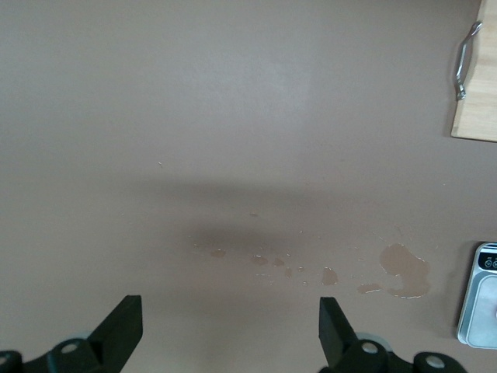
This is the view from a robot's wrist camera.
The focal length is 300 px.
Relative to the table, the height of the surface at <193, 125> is 0 centimetres.
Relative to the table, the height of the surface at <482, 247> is 2 centimetres.
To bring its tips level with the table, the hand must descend 36 centimetres.
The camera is 51 centimetres above the table.
